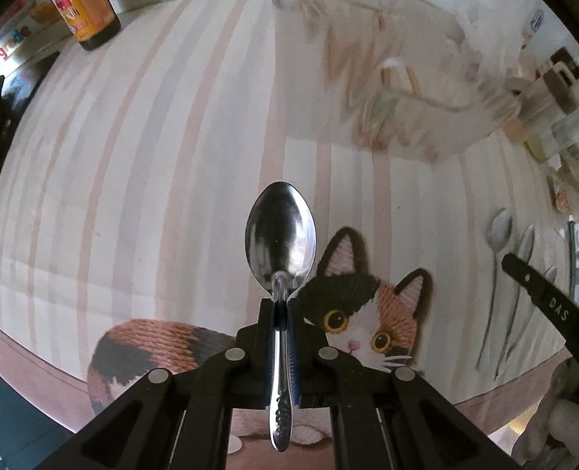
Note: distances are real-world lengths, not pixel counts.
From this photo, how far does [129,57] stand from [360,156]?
1.065 ft

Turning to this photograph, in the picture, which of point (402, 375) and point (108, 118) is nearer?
point (402, 375)

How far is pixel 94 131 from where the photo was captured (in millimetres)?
190

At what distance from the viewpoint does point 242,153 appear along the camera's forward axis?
203 millimetres

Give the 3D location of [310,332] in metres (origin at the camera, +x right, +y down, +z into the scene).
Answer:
(0.008, 0.038, 0.091)

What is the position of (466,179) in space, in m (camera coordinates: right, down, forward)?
(0.212, -0.068, 0.231)

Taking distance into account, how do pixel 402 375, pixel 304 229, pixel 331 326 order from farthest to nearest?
pixel 331 326 → pixel 304 229 → pixel 402 375

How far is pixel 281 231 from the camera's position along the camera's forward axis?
0.124 metres

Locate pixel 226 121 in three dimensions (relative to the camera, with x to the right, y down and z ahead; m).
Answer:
(-0.057, -0.106, 0.206)

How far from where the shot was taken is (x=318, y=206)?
0.667ft

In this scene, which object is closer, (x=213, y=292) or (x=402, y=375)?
(x=402, y=375)

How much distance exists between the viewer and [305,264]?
0.123 metres

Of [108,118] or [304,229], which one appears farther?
[108,118]

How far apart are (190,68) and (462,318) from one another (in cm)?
40.6

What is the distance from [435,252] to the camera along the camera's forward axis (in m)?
0.213

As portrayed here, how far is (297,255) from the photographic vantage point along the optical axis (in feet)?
0.402

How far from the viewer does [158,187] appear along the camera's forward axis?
0.190 meters

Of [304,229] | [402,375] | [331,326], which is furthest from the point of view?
[331,326]

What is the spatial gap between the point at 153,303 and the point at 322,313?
0.443ft

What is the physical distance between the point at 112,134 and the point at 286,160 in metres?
0.188

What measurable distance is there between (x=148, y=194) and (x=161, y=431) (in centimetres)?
19.2

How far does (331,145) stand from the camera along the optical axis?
213 mm

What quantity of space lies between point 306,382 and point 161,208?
0.590 feet
